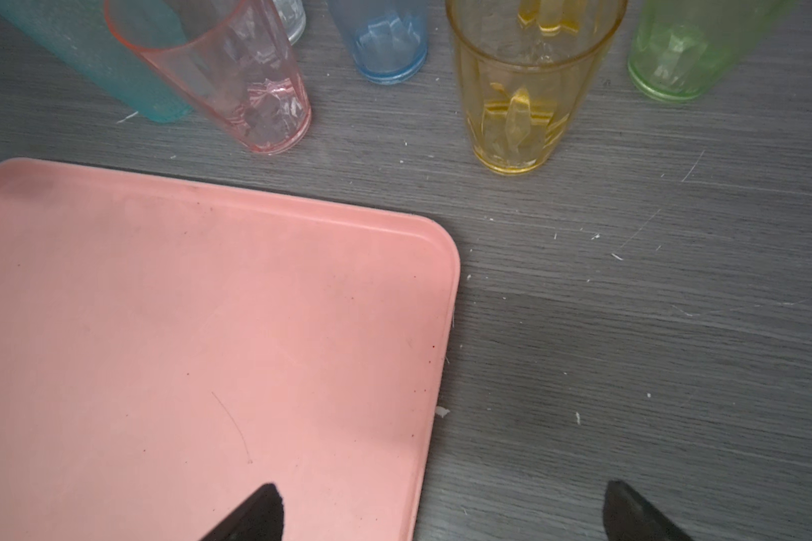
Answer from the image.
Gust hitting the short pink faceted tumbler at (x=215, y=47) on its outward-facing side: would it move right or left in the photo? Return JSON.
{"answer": "right"}

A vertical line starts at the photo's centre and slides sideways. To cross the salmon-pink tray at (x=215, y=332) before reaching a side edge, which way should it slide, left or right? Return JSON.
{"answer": "left"}

